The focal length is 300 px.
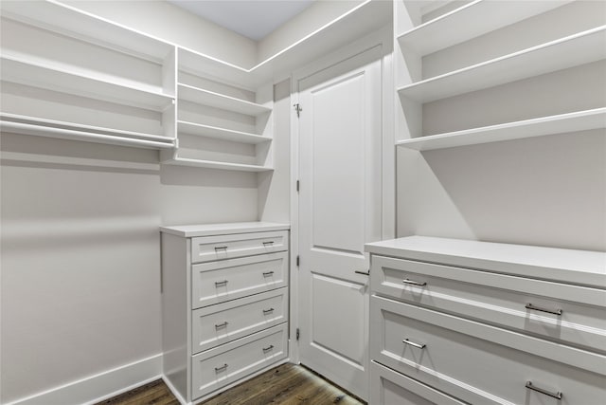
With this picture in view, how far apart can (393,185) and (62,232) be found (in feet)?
6.64

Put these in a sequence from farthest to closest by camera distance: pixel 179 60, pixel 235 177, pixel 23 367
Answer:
pixel 235 177
pixel 179 60
pixel 23 367

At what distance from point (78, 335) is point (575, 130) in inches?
112

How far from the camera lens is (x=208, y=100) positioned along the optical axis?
233 centimetres

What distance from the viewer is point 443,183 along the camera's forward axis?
1.61 metres

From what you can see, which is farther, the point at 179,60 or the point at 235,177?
the point at 235,177

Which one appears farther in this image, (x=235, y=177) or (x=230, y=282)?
(x=235, y=177)

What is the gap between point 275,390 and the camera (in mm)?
2000

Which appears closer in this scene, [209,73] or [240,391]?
[240,391]

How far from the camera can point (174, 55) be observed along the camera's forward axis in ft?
6.62

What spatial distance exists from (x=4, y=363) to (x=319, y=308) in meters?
1.85

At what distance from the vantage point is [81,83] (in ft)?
5.77

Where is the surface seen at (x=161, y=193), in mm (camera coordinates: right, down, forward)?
(-1044, -63, 2205)

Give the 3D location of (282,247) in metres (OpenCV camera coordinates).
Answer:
(-0.16, 0.35, 2.34)

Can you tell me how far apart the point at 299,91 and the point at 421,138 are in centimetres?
124

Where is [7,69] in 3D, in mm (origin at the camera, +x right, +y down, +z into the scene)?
(-1551, -695, 1567)

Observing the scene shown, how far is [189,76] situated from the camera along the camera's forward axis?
93.2 inches

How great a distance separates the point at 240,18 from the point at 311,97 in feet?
3.14

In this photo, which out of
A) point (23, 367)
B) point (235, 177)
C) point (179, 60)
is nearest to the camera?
point (23, 367)

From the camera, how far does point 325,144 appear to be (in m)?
2.12

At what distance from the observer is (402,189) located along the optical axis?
175 cm

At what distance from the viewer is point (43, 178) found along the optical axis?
1.76m

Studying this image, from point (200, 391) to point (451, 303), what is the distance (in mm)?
1634
